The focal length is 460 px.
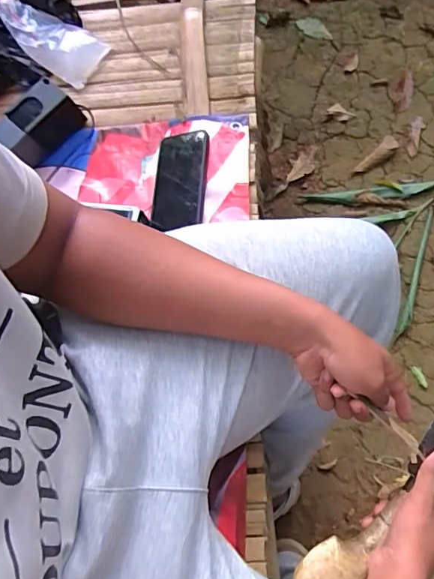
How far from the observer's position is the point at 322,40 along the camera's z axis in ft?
4.426

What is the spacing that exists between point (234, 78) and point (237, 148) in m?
0.134

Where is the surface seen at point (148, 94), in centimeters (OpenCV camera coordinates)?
(-9.6, -29.7, 77.7)

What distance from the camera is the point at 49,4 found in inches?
33.05

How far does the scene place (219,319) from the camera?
1.415 ft

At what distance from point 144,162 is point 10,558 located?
56.1 cm

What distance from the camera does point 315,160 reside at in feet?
4.036

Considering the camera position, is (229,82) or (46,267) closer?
(46,267)

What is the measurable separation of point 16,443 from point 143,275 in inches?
6.54

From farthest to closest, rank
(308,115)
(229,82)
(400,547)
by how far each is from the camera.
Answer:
1. (308,115)
2. (229,82)
3. (400,547)

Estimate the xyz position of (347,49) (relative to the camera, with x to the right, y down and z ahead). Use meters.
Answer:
(0.379, -0.671, 1.322)

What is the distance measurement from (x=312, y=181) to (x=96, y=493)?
3.232 ft

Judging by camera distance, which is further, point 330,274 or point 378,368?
point 330,274

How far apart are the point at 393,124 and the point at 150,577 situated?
118.3cm

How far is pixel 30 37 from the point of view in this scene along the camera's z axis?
2.748 feet

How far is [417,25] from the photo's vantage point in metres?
1.316

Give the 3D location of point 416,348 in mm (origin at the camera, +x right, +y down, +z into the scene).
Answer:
(449, 133, 970)

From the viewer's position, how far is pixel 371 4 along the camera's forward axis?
1.362 m

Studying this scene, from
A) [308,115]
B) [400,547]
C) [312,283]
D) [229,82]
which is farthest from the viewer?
[308,115]

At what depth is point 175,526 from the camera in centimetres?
39.5

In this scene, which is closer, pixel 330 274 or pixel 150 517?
pixel 150 517

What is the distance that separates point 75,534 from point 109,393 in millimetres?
113

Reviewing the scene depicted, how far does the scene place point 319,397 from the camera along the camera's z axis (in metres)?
0.434
